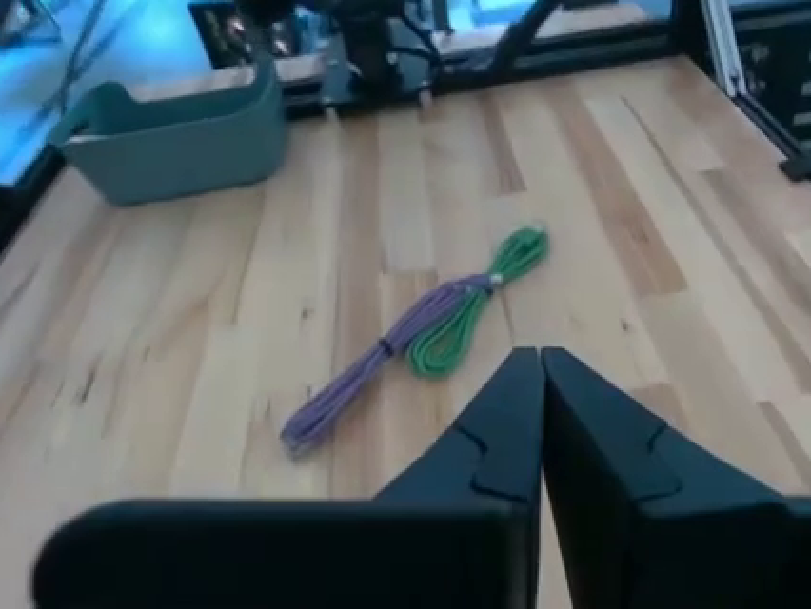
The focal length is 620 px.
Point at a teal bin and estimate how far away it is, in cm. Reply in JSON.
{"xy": [170, 149], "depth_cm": 58.7}
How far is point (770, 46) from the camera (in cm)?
72.8
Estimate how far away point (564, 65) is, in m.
0.72
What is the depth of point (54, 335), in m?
0.49
